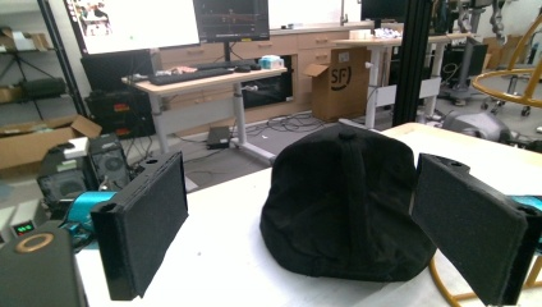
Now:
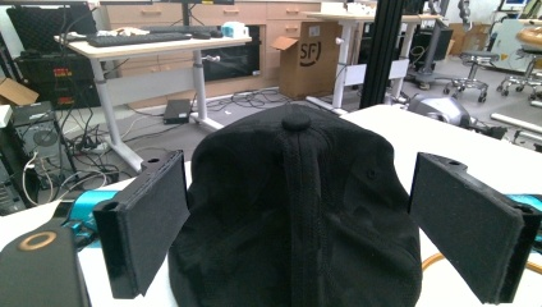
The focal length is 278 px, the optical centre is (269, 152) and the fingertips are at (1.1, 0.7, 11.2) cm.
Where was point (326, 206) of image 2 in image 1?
[368, 187]
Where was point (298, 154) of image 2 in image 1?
[350, 152]
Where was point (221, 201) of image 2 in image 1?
[297, 188]
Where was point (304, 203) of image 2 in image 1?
[355, 182]
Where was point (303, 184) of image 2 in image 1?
[354, 171]
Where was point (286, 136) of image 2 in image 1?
[342, 142]
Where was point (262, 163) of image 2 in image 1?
[325, 161]
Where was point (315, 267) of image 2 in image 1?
[364, 222]
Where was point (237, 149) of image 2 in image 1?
[309, 153]
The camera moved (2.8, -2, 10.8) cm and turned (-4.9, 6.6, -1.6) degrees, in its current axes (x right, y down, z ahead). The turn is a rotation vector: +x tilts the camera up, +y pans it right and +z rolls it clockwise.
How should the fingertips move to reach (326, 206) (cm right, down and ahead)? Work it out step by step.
In image 1: (368, 187)
Lens distortion: small
With the camera's turn undone = (368, 187) rotated by (4.9, -6.6, 1.6) degrees = (332, 164)
Shift in y = 164 − 206 = -42 px
Pixels from centre = 164 − 152 = 12 px
Depth = (focal length × move down − pixels from centre × move ahead) ÷ shift = (278 × (-2) − 12 × 10.8) ÷ (-42) = (-556 − 129.6) ÷ (-42) = -685.6 ÷ (-42) = 16.3 cm
Right of the camera = (x − centre x) × depth ÷ focal length = (326 − 269) × 16.3 ÷ 278 = 3.3 cm
Down from the camera = (y − centre y) × depth ÷ focal length = (206 − 152) × 16.3 ÷ 278 = 3.2 cm
From the fingertips = (right, down, depth) − fingertips = (3.3, 3.2, 16.3) − (1.1, 0.7, 11.2) = (2.2, 2.5, 5.1) cm
Would the fingertips close on that exact spot? no
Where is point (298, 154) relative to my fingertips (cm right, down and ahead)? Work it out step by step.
In image 1: (350, 152)
Lens distortion: small
With the camera's turn undone = (350, 152) rotated by (4.9, -6.6, 1.6) degrees = (317, 130)
Shift in y = 130 − 154 = -24 px
Pixels from centre = 130 − 152 = -22 px
Depth = (focal length × move down − pixels from centre × move ahead) ÷ shift = (278 × (-2) − (-22) × 10.8) ÷ (-24) = (-556 − (-237.6)) ÷ (-24) = -318.4 ÷ (-24) = 13.3 cm
Right of the camera = (x − centre x) × depth ÷ focal length = (298 − 269) × 13.3 ÷ 278 = 1.4 cm
Down from the camera = (y − centre y) × depth ÷ focal length = (154 − 152) × 13.3 ÷ 278 = 0.1 cm
From the fingertips = (right, down, depth) − fingertips = (1.4, 0.1, 13.3) − (1.1, 0.7, 11.2) = (0.3, -0.6, 2.1) cm
Would the fingertips close on that exact spot? no
